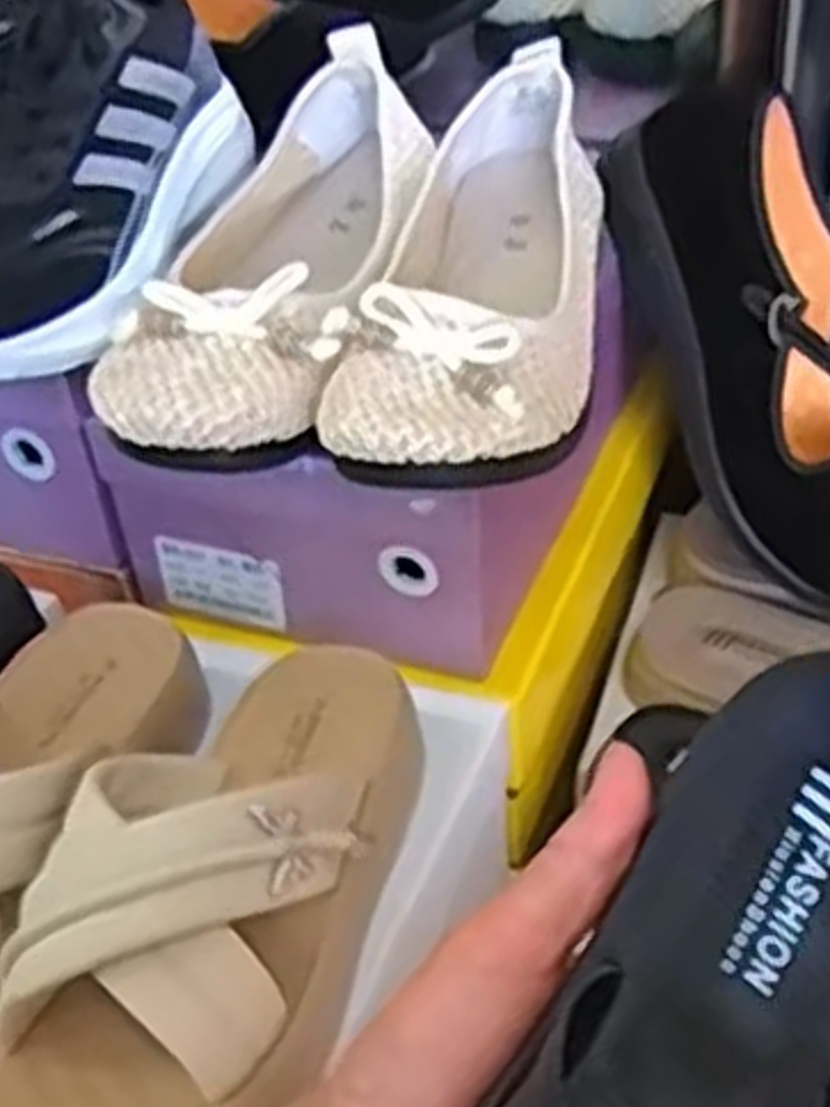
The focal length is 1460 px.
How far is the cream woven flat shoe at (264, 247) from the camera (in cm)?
59.6
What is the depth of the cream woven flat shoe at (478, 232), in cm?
58.1
